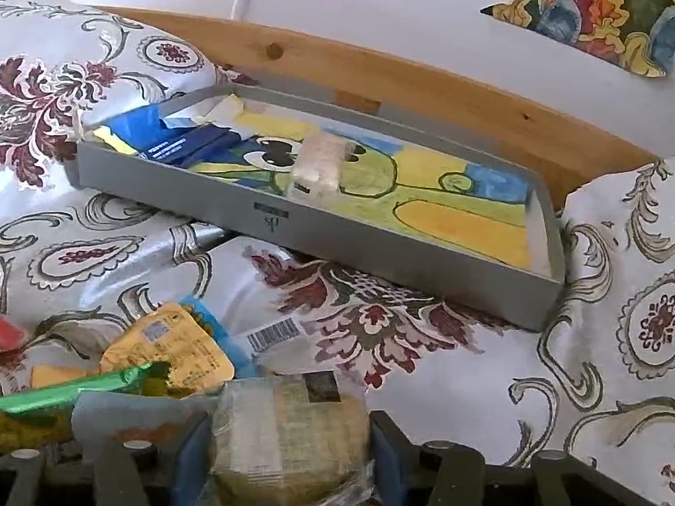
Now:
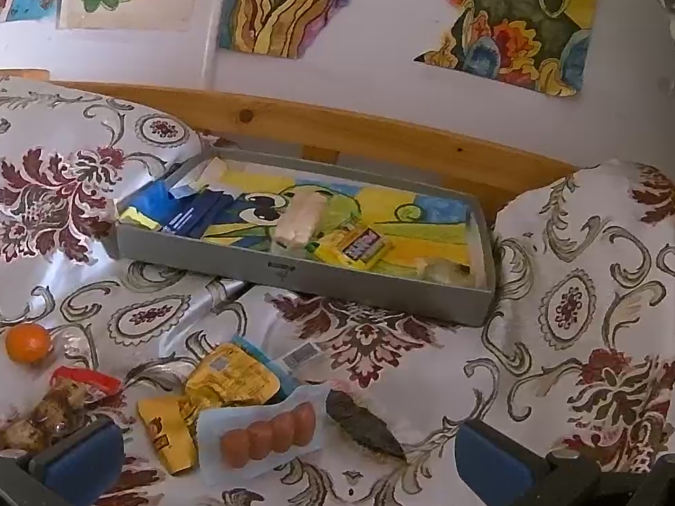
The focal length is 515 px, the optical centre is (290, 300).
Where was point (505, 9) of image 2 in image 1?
out of view
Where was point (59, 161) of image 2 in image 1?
[40, 73]
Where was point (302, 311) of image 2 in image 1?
[291, 277]
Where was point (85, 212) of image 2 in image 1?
[52, 130]
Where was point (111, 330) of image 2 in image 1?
[31, 268]
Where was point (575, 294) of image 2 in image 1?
[670, 304]
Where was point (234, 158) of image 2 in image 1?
[254, 98]
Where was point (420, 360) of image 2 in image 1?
[447, 369]
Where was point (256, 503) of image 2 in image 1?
out of view
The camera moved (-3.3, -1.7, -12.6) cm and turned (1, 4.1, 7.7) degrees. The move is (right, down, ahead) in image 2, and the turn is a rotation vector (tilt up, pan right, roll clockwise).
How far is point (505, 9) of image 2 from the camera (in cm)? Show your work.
In image 1: out of view, so can't triangulate
Estimated depth ≈ 58.0 cm
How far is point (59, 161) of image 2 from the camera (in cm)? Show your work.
In image 1: (40, 73)
Lens distortion: too large to triangulate
Estimated depth ≈ 52.4 cm
